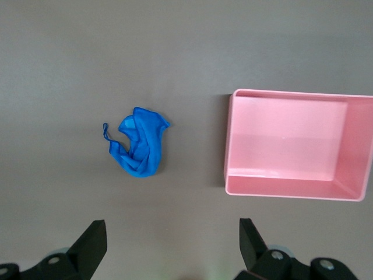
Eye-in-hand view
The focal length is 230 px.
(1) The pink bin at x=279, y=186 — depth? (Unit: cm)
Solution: 57.0 cm
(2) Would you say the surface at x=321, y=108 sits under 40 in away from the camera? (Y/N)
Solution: Y
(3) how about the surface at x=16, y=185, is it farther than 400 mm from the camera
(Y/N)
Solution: Y
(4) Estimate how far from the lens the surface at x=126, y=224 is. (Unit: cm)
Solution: 65.8 cm
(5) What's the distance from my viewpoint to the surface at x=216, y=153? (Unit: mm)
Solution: 607 mm
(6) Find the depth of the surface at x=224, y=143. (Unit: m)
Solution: 0.600 m
